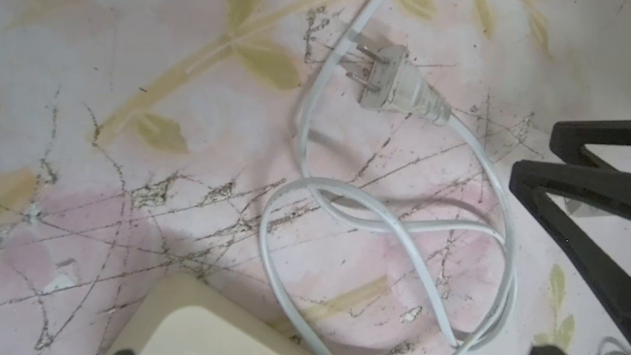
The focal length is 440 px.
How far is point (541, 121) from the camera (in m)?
0.254
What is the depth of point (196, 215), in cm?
17.2
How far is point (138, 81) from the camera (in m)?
0.162
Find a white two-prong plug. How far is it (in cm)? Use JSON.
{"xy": [395, 89], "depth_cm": 20.3}
